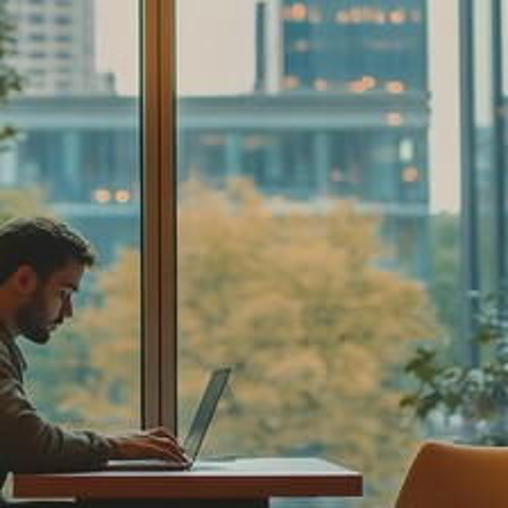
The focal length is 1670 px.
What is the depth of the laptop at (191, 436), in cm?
395.8
